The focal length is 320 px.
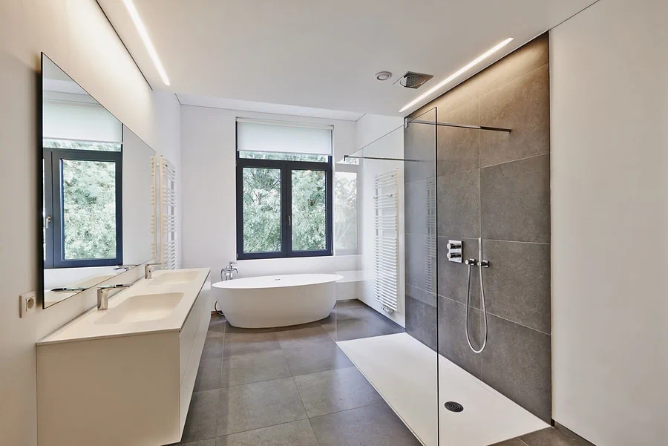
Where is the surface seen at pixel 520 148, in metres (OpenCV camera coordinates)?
(1.31, -0.53, 2.27)

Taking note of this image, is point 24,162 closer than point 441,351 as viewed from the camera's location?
Yes

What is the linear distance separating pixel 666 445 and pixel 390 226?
1.96 meters

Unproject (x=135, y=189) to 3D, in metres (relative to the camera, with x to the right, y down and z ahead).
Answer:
(-1.49, -0.25, 2.42)

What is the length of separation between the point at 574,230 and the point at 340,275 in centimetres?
222

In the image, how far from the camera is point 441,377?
2721 millimetres

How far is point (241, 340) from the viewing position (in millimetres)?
3676

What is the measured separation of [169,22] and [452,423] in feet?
10.1

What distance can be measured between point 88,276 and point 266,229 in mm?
3188

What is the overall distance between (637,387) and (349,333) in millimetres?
2265

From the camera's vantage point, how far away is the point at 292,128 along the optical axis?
5.00 metres

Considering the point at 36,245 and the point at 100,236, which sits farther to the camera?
the point at 100,236

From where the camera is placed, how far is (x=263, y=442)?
1.99 metres

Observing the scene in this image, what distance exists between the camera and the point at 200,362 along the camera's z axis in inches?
123

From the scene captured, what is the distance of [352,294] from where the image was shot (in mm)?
3361

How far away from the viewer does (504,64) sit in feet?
7.81

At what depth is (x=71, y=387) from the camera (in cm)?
139

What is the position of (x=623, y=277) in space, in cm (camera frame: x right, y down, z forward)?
(151, 28, 168)

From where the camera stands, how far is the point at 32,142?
1.34 meters

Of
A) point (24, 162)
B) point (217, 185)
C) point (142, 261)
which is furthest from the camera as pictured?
point (217, 185)

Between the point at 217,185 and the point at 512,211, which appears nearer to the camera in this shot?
the point at 512,211

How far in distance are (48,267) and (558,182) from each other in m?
2.77

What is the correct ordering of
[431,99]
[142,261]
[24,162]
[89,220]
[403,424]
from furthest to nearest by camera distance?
[431,99] → [142,261] → [403,424] → [89,220] → [24,162]
